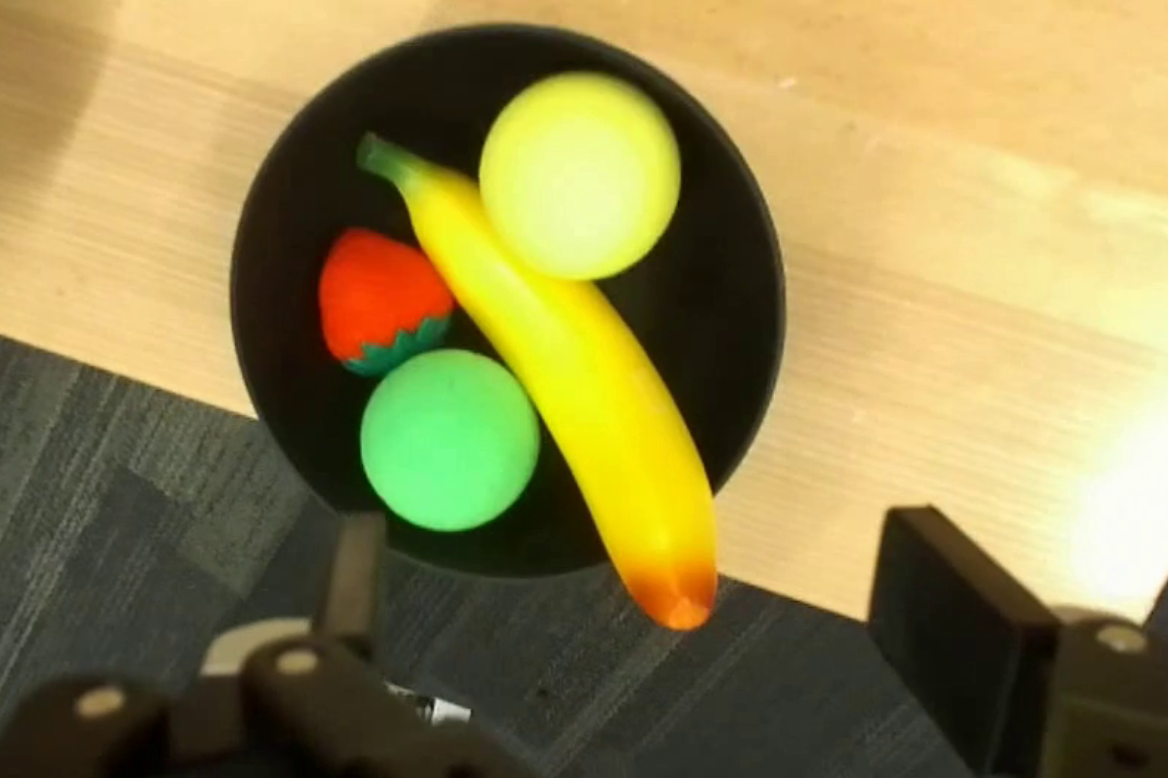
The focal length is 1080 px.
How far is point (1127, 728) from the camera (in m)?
0.100
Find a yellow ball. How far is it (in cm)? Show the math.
Location: (581, 171)
Edges: (579, 73), (579, 278)
Size in the image = 278 - 73 = 205 px
Actual size ≈ 5.8 cm
Distance from the camera = focal length · actual size / size in the image = 1080 · 5.8 / 205 = 30.6 cm
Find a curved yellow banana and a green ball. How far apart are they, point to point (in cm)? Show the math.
Curved yellow banana: pixel (561, 337), depth ≈ 32.6 cm
Green ball: pixel (451, 422), depth ≈ 34.6 cm
Gap in the image plane ≈ 4.2 cm
Depth gap = 34.6 - 32.6 = 2.0 cm
Straight-line distance = √(gap in the image plane² + depth gap²) = √(4.2² + 2.0²) = 4.7 cm
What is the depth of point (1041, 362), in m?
0.356
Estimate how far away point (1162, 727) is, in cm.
10.0
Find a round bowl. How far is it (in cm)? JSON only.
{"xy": [424, 93], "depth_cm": 34.1}
